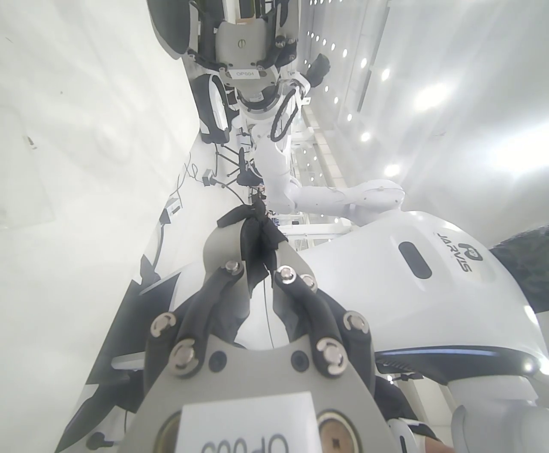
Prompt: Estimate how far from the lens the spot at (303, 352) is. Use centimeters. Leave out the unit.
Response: 6.2

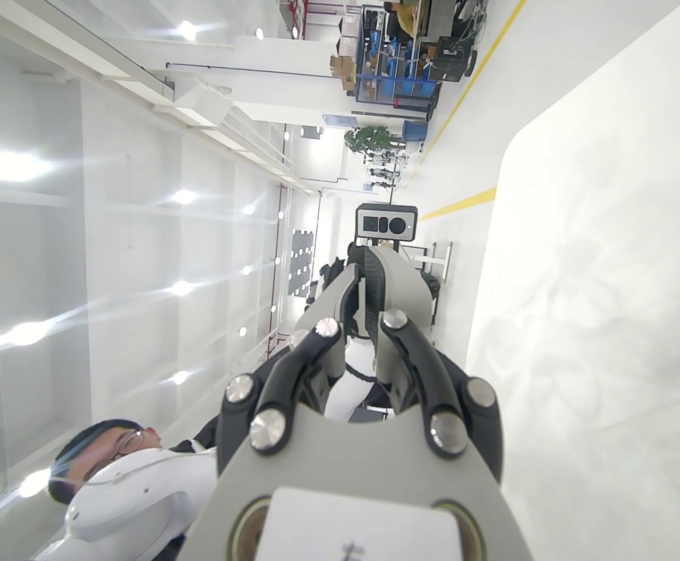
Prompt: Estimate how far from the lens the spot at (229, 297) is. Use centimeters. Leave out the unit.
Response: 560.3

